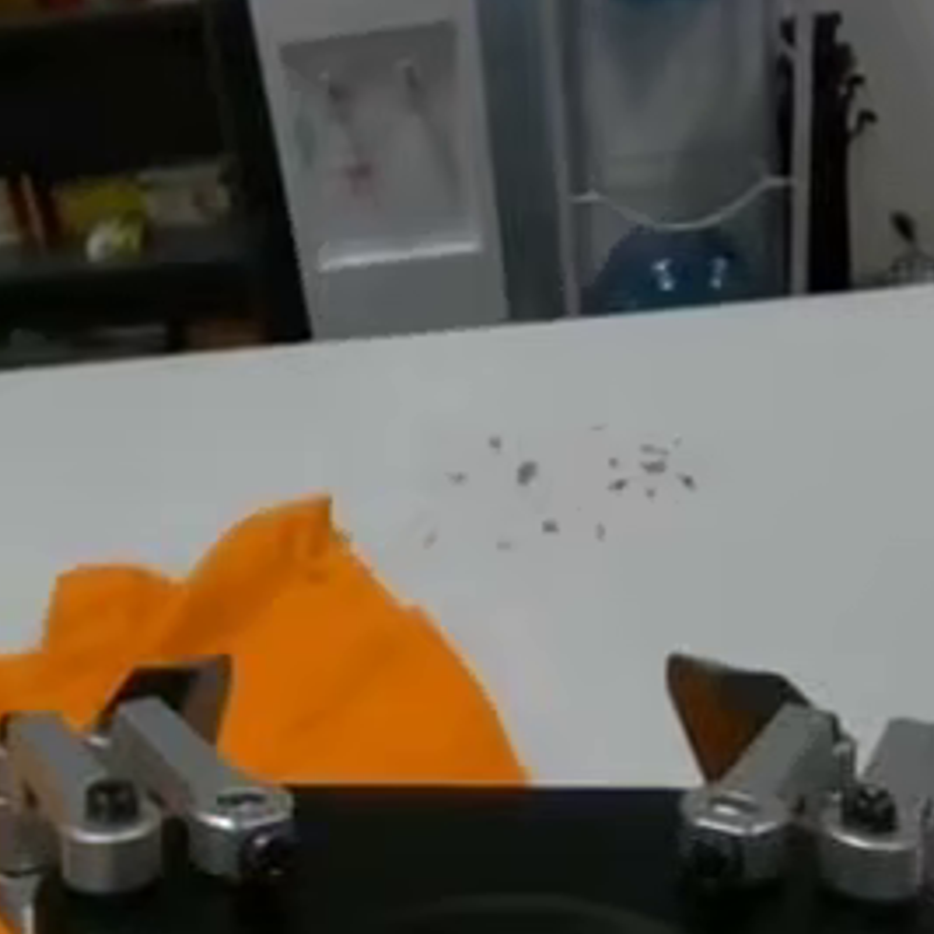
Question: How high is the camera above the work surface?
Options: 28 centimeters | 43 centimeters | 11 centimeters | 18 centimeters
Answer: 28 centimeters

